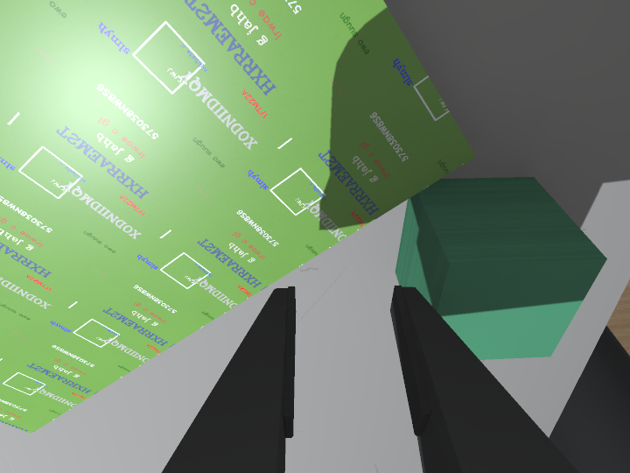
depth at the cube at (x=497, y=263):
110 millimetres.
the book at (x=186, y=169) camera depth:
124 millimetres.
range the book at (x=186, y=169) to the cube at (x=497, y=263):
89 millimetres.
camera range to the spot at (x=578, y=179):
145 millimetres.
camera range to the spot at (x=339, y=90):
112 millimetres.
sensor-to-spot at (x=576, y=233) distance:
119 millimetres.
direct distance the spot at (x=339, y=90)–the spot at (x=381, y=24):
18 millimetres.
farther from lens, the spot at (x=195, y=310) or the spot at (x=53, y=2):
The spot at (x=195, y=310).
